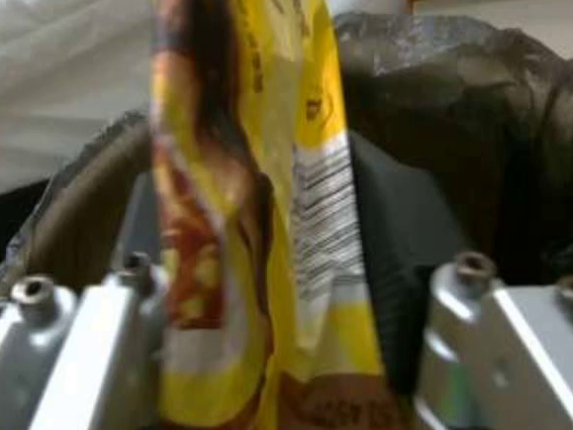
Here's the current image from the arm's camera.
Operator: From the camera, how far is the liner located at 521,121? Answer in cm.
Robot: 15.6 cm.
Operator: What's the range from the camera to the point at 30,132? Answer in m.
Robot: 0.563 m.
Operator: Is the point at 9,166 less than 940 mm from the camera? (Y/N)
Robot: Y.
